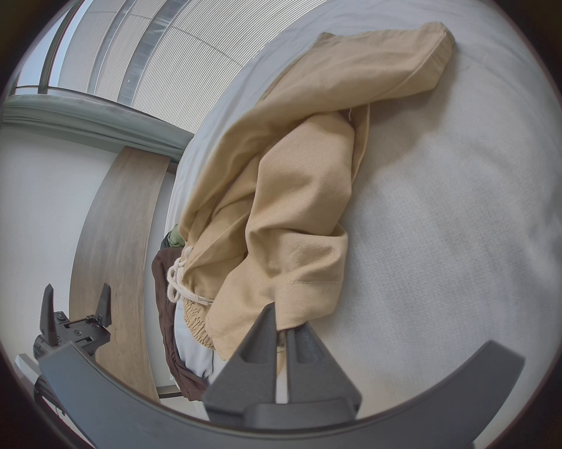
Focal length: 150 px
> What's the camera depth reading for pixel (397, 334)?
6.5 cm
> Estimate the camera's range to pixel (225, 248).
14.4 cm
> How far into the scene is pixel (392, 339), counting from the camera?
6.6 cm
> Tell me how far into the scene pixel (304, 280) sits, measured from the camera.
7.5 cm
> Work out how far pixel (225, 193) is from the camera's viewpoint.
13.5 cm
> How far apart, point to point, are pixel (383, 224) and pixel (225, 248)?
13.7 cm
> What is the distance between the camera and pixel (383, 224)?
8.8 cm
